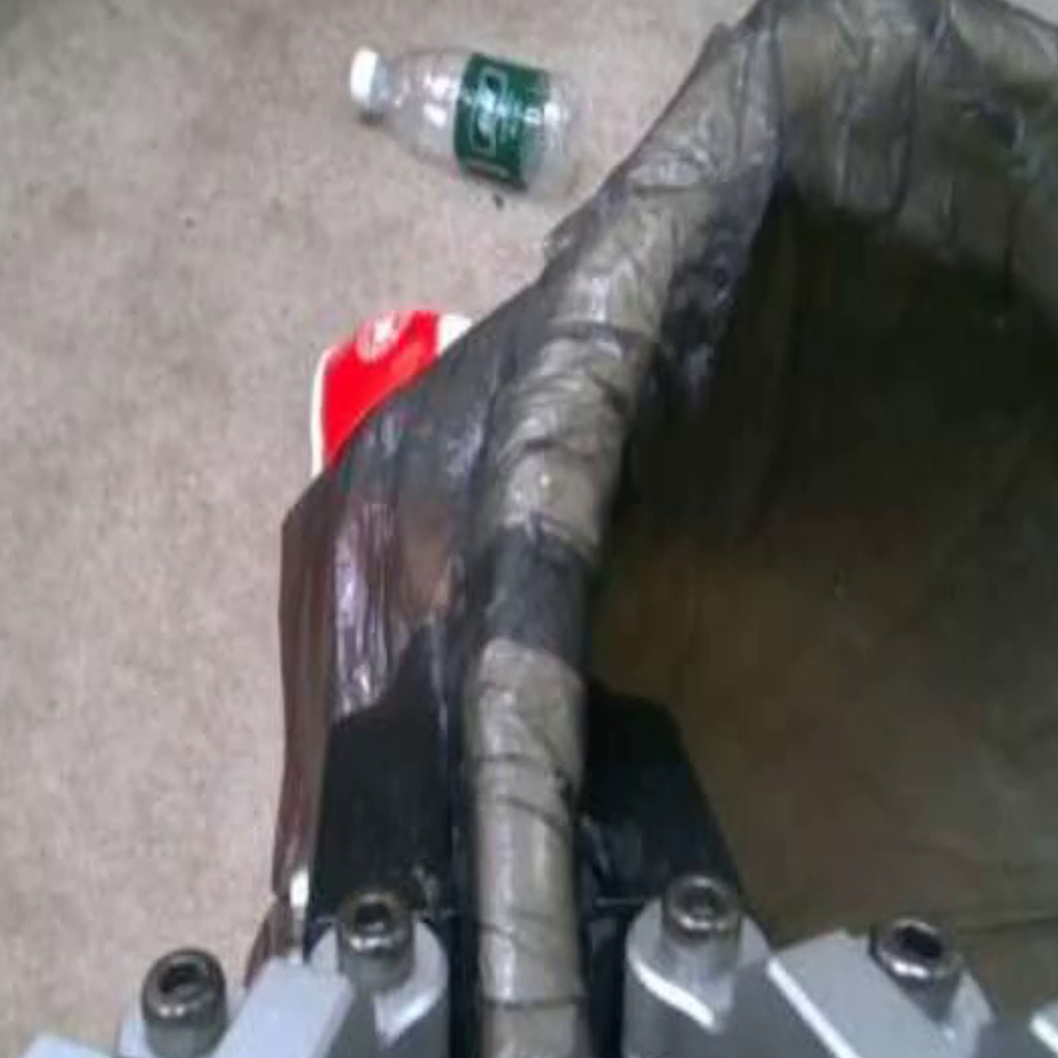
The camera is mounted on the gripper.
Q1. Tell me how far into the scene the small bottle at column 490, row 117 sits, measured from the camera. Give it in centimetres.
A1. About 71.4 cm from the camera.

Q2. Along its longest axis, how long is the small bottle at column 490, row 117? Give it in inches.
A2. 6.9 in.

